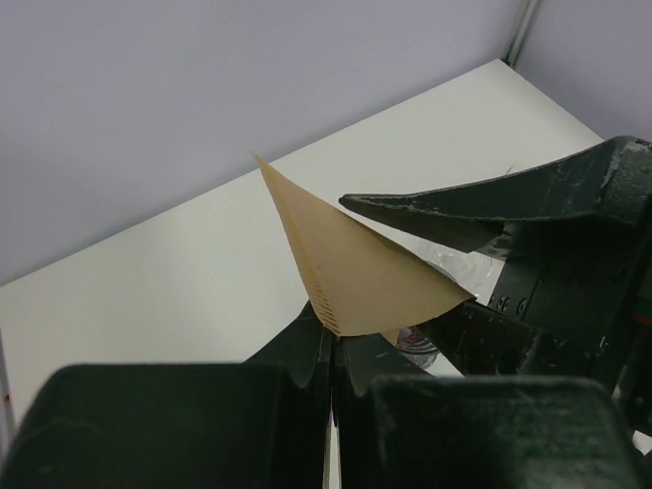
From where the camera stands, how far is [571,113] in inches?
34.03

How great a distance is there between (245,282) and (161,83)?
321mm

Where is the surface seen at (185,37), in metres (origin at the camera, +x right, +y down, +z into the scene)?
(-0.195, -0.279, 0.528)

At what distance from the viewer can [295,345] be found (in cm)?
8.9

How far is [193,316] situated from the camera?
62.7cm

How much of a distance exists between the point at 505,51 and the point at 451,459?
3.545 feet

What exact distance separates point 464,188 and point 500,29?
90.3 centimetres

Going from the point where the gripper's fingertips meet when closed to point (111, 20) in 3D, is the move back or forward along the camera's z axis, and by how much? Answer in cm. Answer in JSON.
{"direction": "forward", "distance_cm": 32.1}

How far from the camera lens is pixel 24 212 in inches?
23.41

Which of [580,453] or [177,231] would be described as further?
[177,231]

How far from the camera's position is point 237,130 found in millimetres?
690

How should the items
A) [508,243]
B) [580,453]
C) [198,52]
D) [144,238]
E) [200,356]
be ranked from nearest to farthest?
[580,453] → [508,243] → [198,52] → [200,356] → [144,238]

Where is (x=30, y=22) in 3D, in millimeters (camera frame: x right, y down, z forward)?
(-330, -244, 433)

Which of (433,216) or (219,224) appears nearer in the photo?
(433,216)

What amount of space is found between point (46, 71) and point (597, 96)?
37.26 inches

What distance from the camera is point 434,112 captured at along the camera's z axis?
0.830 meters

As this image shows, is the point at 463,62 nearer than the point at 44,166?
No

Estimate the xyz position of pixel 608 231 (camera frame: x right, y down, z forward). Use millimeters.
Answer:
(68, -3, 97)

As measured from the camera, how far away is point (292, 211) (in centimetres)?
13.5

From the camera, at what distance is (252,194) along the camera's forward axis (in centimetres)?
74.3

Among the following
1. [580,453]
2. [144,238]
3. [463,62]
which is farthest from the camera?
[463,62]

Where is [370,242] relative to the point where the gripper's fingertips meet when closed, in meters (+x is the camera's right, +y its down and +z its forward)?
(0.014, -0.020, 0.001)

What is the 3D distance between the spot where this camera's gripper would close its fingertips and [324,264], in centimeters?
2.9

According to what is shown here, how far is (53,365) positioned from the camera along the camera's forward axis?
59.7 centimetres

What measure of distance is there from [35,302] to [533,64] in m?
1.102

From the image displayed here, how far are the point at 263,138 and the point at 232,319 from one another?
0.334 metres

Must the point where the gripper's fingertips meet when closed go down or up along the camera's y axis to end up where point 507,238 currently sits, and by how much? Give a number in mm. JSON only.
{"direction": "up", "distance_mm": 21}
